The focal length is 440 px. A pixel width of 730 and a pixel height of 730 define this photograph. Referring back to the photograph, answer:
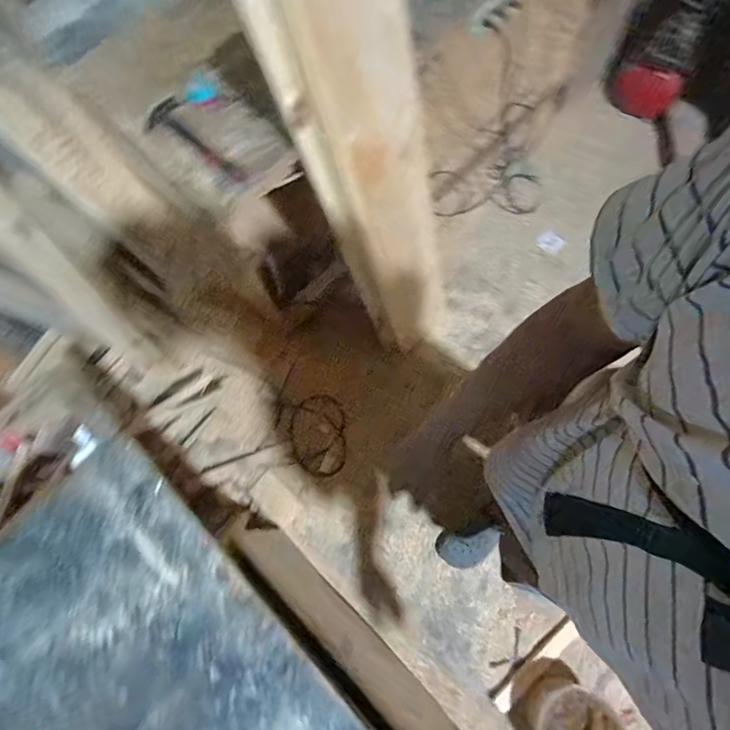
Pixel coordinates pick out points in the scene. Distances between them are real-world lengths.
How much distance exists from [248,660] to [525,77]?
1999mm

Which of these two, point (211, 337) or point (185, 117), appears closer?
point (185, 117)

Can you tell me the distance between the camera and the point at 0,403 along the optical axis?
1290mm

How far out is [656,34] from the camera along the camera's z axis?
1.505 metres

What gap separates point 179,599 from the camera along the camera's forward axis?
63.6 centimetres

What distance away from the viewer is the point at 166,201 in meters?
1.148

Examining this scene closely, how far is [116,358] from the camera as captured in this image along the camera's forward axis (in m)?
1.338

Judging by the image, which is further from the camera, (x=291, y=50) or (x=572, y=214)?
(x=572, y=214)

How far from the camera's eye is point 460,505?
1366mm

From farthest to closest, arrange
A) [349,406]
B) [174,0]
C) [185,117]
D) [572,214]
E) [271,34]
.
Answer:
1. [572,214]
2. [349,406]
3. [174,0]
4. [185,117]
5. [271,34]

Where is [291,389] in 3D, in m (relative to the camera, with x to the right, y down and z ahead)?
(-0.254, 0.086, 1.508)

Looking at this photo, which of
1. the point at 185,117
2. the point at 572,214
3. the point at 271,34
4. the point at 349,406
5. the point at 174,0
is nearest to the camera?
the point at 271,34

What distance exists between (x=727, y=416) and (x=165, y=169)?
1.057m

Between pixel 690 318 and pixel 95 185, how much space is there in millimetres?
1224

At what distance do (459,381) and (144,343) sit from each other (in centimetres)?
104.4

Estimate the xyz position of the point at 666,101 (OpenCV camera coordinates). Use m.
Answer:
(1.180, -1.032, 1.712)

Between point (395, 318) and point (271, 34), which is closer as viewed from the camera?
point (271, 34)

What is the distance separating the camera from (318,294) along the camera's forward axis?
4.817 ft

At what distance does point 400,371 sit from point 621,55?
1.418 meters

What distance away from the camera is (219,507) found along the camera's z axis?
1.306 meters

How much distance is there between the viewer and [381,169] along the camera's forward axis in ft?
3.303

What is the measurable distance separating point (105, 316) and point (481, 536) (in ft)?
4.146

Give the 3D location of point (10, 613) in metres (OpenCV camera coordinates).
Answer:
(-0.517, 0.363, 0.638)
